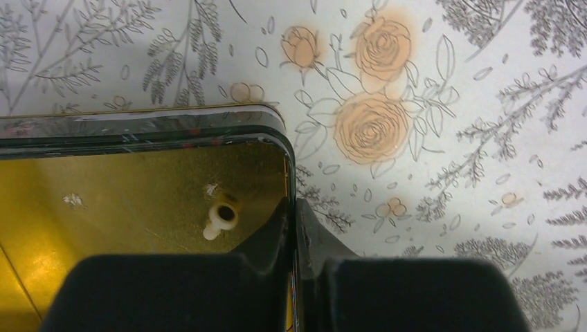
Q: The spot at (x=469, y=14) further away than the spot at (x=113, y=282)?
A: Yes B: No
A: A
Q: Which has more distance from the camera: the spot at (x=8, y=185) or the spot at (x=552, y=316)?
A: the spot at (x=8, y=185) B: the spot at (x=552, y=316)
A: B
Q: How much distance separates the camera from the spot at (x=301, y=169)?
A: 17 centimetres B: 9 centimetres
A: A
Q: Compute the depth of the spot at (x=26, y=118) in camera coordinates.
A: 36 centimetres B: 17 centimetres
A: B
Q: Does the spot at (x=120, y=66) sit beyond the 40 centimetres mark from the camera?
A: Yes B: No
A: B
